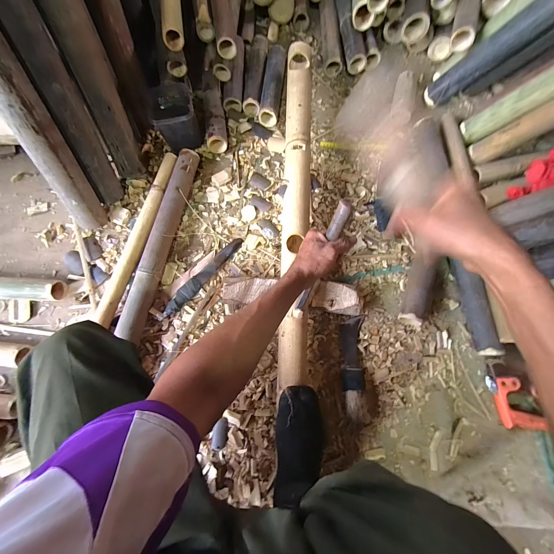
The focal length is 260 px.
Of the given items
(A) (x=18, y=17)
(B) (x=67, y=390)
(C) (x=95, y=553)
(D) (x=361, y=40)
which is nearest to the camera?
(C) (x=95, y=553)

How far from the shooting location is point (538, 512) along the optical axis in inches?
21.57

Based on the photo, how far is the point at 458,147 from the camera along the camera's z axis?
0.70m

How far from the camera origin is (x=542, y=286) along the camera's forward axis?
0.23 metres

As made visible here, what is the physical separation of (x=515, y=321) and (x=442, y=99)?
0.80 m

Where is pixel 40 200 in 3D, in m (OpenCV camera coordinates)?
(-0.645, -0.209, 0.713)

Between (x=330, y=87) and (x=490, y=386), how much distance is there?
93.1cm

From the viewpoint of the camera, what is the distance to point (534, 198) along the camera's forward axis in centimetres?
58.3

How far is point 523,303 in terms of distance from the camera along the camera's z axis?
9.40 inches

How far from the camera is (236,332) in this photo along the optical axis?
0.33m

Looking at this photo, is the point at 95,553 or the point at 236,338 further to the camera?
the point at 236,338

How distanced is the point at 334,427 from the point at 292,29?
1.19m

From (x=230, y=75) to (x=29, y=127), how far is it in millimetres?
496

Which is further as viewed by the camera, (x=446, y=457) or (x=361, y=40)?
(x=361, y=40)

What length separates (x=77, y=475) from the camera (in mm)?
171

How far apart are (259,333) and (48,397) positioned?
12.05 inches

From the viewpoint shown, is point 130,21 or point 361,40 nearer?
point 130,21

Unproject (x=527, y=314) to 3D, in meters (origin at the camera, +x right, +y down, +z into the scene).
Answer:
(0.227, 0.034, 0.236)

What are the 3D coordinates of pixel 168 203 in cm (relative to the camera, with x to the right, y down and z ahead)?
(-27.8, -18.8, 66.8)

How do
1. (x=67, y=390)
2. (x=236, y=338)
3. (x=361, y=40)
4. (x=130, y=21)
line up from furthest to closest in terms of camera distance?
(x=361, y=40), (x=130, y=21), (x=67, y=390), (x=236, y=338)

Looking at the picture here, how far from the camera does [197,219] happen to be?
0.71 meters

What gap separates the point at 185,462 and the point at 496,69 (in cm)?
107.0

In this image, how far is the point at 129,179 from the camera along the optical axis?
726 mm
